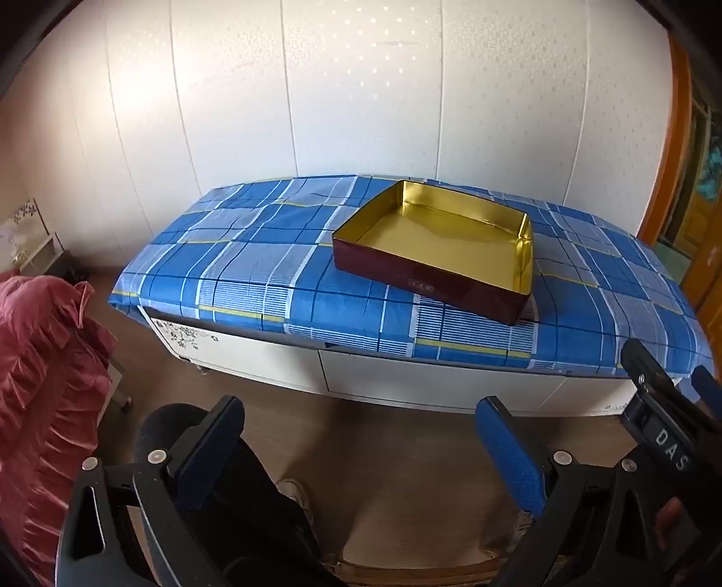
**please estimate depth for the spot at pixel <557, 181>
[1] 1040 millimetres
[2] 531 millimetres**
[2]

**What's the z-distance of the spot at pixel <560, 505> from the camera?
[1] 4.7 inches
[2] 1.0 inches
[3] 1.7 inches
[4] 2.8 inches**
[3]

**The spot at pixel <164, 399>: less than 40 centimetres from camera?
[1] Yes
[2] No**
[2]

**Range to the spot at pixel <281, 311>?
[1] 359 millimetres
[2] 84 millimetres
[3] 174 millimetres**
[1]

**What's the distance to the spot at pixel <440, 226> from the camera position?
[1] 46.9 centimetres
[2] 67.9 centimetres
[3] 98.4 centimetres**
[1]

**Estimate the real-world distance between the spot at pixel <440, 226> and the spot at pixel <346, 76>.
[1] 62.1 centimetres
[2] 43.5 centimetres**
[2]

